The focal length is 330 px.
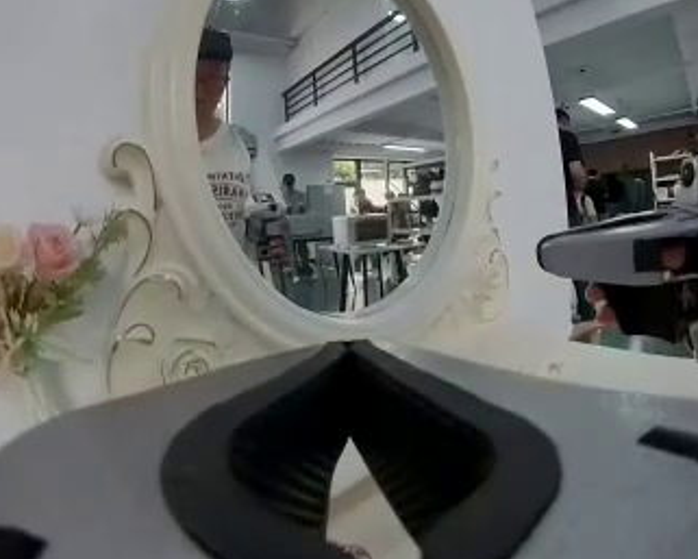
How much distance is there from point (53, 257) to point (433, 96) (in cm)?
60.2

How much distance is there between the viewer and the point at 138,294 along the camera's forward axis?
0.964 ft

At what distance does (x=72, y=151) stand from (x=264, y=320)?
0.261m

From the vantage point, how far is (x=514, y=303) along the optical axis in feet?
2.254

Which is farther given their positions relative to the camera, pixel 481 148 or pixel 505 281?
pixel 505 281

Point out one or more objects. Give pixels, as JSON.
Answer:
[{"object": "oval mirror", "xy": [316, 140]}]

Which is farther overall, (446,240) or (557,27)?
(557,27)

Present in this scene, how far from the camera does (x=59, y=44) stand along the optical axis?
200mm

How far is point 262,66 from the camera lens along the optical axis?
0.346 m

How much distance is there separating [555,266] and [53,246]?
1.126 feet

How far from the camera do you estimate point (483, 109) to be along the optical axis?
1.816ft

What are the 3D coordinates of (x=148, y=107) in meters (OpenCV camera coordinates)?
(-0.197, -0.156, 0.256)

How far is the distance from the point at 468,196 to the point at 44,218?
59.1 centimetres

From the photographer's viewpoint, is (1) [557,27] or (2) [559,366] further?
(1) [557,27]

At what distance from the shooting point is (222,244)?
0.324m

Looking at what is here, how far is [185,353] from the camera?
320 mm

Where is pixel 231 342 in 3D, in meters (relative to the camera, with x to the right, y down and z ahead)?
(-0.126, 0.072, 0.359)

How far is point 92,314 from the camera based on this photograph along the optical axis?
0.274 m
